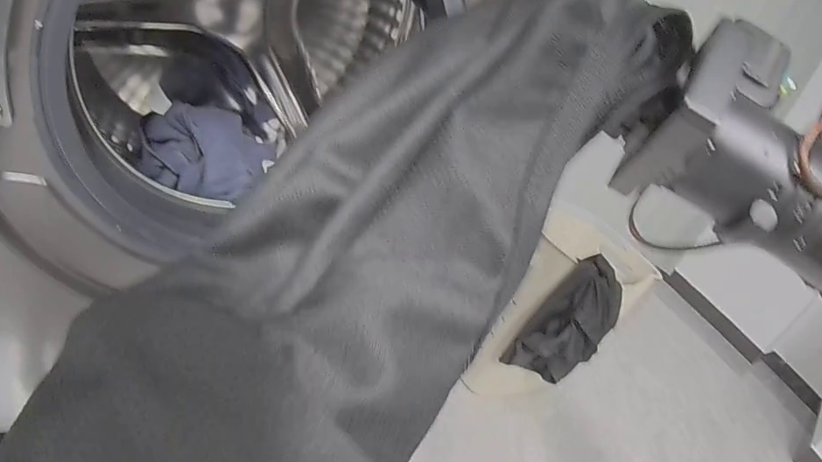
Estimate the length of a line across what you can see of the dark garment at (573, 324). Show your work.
True size ≈ 11.1 cm
Edges: (545, 302), (598, 344)
Size in the image = √((598 - 545)² + (344 - 302)²) = 68 px
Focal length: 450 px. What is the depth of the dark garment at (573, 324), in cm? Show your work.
Depth = focal length · true size / size in the image = 450 · 11.1 / 68 = 73.5 cm
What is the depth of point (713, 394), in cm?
153.4
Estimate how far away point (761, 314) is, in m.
2.130
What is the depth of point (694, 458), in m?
1.106
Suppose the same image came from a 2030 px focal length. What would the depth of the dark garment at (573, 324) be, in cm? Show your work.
Depth = focal length · true size / size in the image = 2030 · 11.1 / 68 = 331.4 cm
